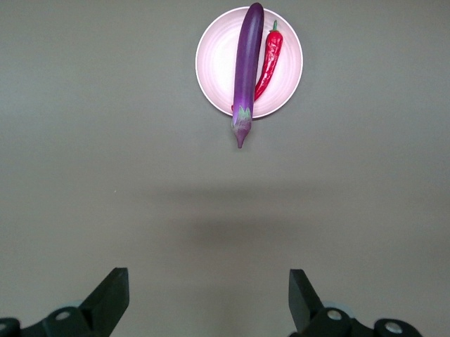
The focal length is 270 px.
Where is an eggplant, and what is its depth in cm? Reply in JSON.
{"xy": [246, 63], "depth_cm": 46.2}
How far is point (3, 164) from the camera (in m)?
0.578
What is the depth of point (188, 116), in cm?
54.3
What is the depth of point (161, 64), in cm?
53.0
